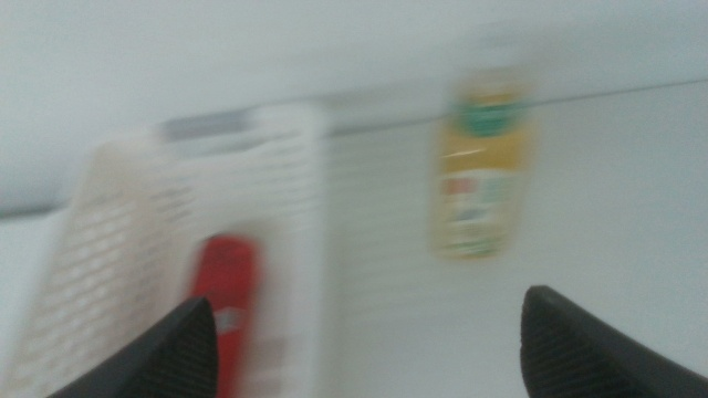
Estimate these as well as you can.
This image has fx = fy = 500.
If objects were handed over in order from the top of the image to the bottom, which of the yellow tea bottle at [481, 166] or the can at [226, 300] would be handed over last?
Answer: the can
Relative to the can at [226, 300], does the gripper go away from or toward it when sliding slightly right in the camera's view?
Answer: away from
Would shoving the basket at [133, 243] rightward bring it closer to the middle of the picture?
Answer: yes
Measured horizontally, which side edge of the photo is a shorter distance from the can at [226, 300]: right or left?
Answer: left
